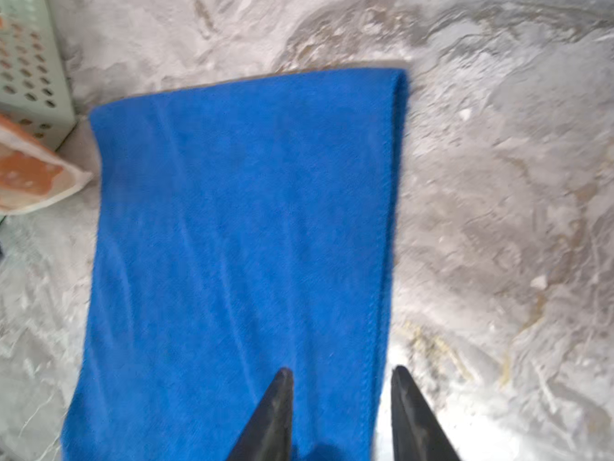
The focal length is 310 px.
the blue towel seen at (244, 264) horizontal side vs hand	left
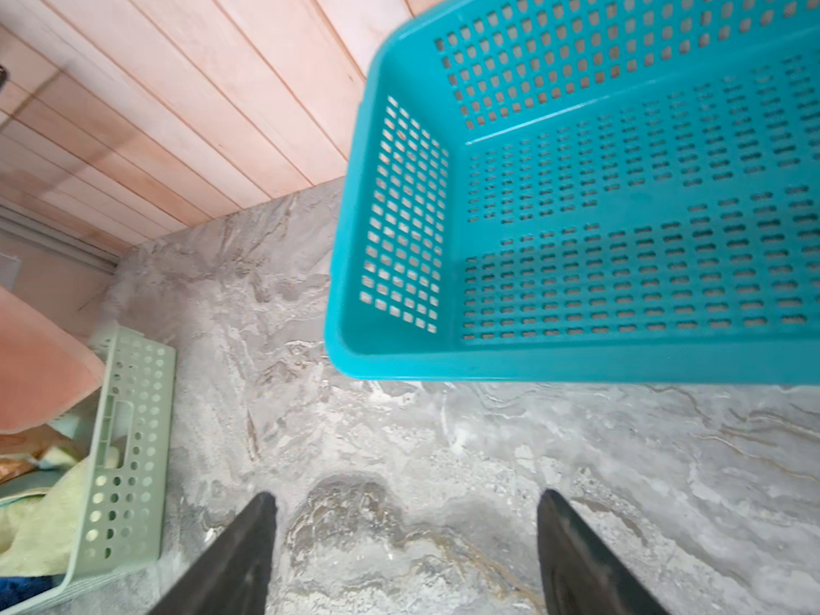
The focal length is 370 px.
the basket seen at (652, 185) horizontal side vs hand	right
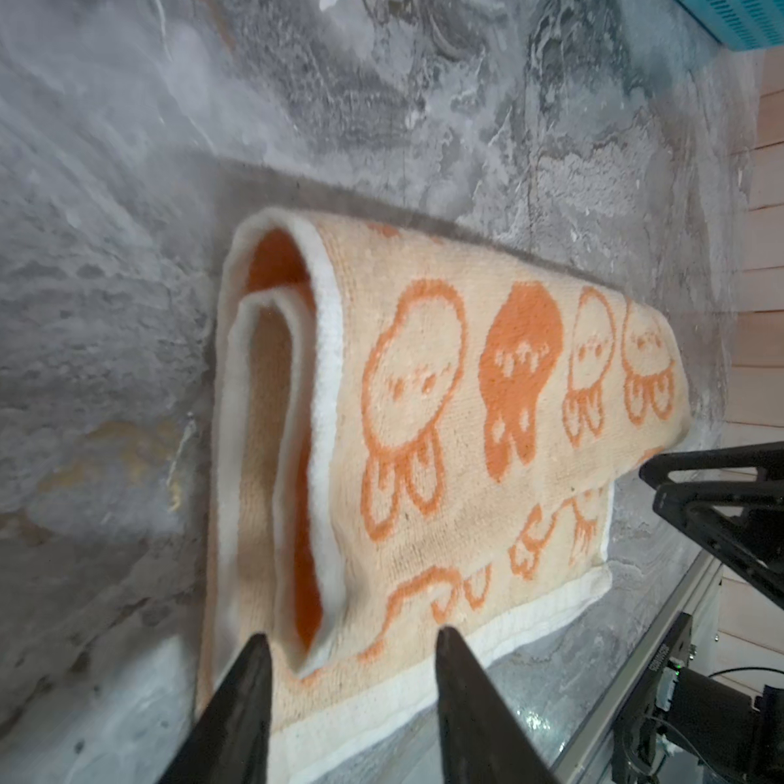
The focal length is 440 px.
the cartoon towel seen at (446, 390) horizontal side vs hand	right
